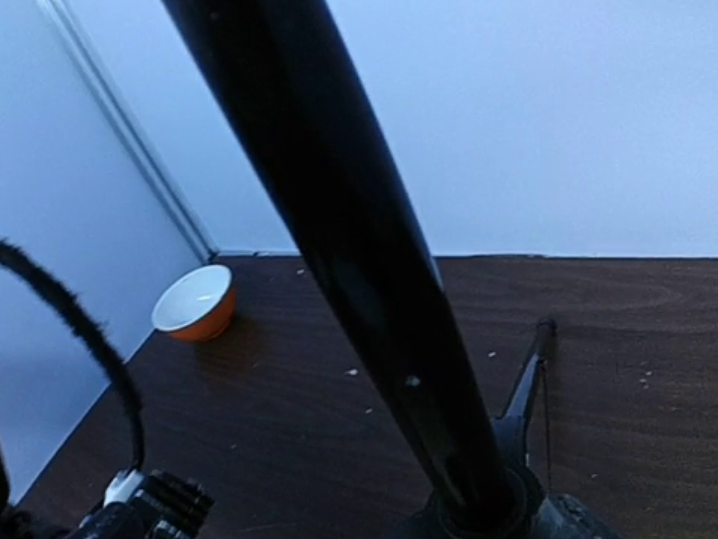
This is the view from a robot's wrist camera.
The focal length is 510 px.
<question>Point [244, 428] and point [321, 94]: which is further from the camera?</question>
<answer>point [244, 428]</answer>
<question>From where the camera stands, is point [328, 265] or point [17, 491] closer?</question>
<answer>point [328, 265]</answer>
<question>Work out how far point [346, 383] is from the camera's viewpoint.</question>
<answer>49.3 centimetres</answer>
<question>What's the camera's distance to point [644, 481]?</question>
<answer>30.4 centimetres</answer>
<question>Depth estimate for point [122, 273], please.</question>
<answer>73.2 centimetres</answer>
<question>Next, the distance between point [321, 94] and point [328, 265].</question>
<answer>2.7 centimetres</answer>
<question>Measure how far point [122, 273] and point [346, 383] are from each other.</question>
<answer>43.9 centimetres</answer>
